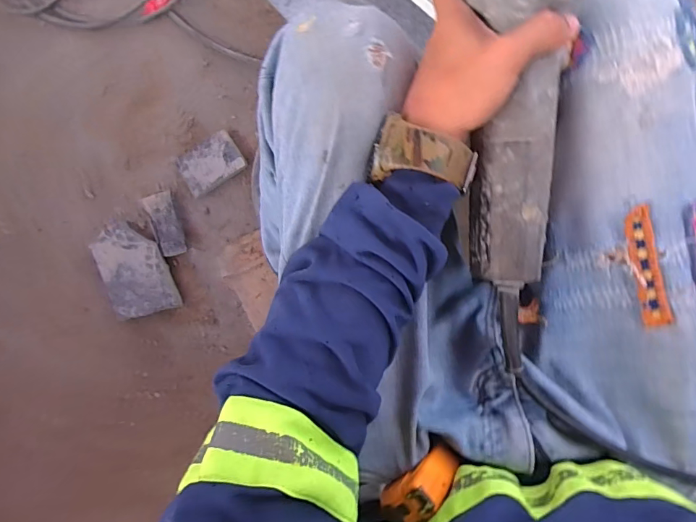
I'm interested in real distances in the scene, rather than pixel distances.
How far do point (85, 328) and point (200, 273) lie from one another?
248mm

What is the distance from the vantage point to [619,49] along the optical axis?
0.292 m

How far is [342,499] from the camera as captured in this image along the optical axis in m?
0.255

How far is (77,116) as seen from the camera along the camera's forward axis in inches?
30.93

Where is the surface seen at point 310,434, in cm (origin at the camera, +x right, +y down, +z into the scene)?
(-2.3, 10.3, 26.3)

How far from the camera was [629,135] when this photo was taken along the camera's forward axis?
11.83 inches

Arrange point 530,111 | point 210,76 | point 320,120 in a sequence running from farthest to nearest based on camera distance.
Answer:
point 210,76 > point 320,120 > point 530,111

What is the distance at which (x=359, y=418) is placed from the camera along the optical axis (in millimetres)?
295

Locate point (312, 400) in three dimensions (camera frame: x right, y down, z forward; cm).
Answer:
(-2.2, 8.3, 26.4)

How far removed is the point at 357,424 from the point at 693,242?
266 mm

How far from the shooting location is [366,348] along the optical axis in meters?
0.275

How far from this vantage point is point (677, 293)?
0.315 meters

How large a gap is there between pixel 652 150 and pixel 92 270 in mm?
896

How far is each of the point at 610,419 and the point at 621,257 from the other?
4.80 inches

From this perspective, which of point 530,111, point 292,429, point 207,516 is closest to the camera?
point 207,516

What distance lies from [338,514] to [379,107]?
26.1 cm

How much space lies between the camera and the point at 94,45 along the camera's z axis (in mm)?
776

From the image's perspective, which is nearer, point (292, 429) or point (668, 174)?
point (292, 429)

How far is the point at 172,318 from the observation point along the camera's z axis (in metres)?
0.805

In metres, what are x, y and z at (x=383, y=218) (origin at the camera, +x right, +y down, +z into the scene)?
(0.021, -0.026, 0.271)

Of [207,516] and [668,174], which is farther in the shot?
[668,174]

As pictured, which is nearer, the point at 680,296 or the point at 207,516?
the point at 207,516

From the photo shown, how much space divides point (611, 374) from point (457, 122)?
0.735 feet
